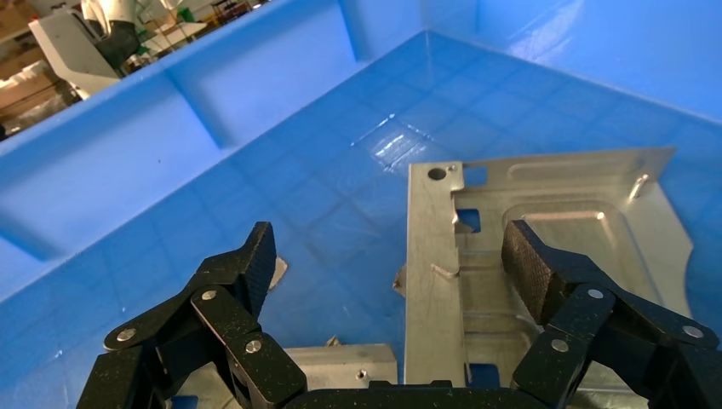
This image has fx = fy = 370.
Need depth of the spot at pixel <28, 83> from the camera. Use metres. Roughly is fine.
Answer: I'd say 4.47 metres.
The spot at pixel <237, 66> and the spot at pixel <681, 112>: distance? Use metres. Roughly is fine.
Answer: Close to 0.25 metres.
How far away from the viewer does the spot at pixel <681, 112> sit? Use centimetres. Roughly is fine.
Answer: Close to 19 centimetres.
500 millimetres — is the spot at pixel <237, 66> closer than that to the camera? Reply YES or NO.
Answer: YES
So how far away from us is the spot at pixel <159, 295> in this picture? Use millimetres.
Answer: Roughly 196 millimetres from the viewpoint.
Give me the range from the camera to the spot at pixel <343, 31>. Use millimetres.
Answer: Roughly 256 millimetres from the viewpoint.
